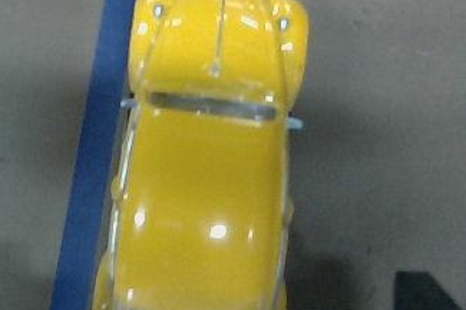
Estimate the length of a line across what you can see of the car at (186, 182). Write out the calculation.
Actual span ≈ 3.9 cm
Edges: (114, 177), (288, 191)
Span in pixels = √((288 - 114)² + (191 - 177)²) = 175 px
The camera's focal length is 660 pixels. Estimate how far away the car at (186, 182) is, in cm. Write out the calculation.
Depth = focal length × actual span / span in pixels = 660 × 3.9 / 175 = 14.7 cm
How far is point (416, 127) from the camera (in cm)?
19.3
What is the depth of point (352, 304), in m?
0.18
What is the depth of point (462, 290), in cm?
18.1
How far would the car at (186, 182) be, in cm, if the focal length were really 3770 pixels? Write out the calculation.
Depth = focal length × actual span / span in pixels = 3770 × 3.9 / 175 = 84.0 cm
